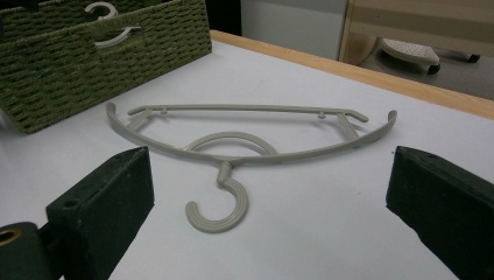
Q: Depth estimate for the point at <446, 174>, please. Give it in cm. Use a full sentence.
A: The point at <446, 174> has a depth from the camera of 7.2 centimeters.
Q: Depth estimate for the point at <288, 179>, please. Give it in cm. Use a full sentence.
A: From the lens, the point at <288, 179> is about 28.4 centimeters away.
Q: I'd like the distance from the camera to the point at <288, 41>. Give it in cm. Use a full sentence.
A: The range from the camera to the point at <288, 41> is 160.0 centimeters.
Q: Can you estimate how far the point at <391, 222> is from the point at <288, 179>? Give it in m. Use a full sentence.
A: The straight-line distance between the point at <288, 179> and the point at <391, 222> is 0.107 meters.
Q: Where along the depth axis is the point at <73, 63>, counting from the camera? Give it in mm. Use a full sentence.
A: Looking through the camera, the point at <73, 63> is about 379 millimeters away.
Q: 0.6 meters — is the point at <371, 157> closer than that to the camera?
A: yes
